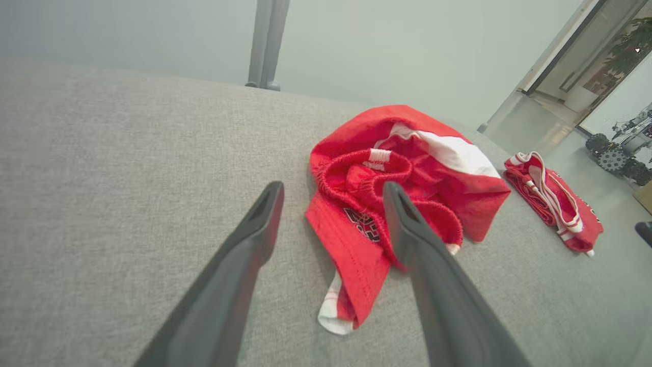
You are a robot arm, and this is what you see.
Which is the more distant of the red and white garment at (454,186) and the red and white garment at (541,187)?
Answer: Measured from the camera, the farther of the red and white garment at (454,186) and the red and white garment at (541,187) is the red and white garment at (541,187).
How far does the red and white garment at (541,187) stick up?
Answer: As it sits, the red and white garment at (541,187) is 4.3 centimeters tall.
